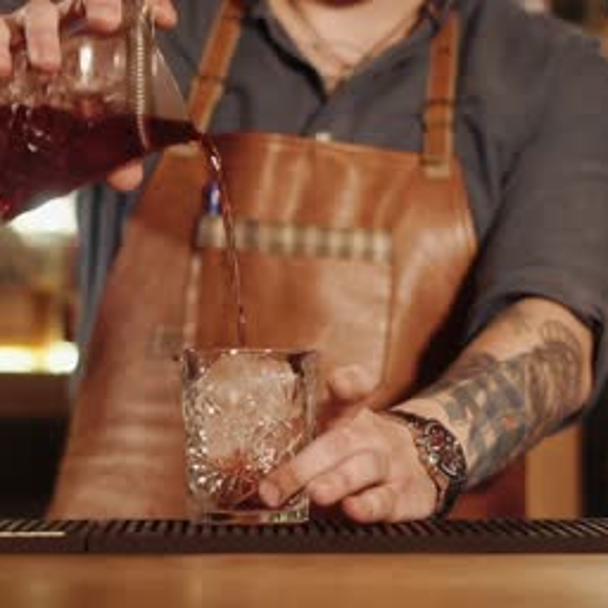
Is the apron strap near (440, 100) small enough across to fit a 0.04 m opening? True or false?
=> true
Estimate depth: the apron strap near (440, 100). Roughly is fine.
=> 1.9 m
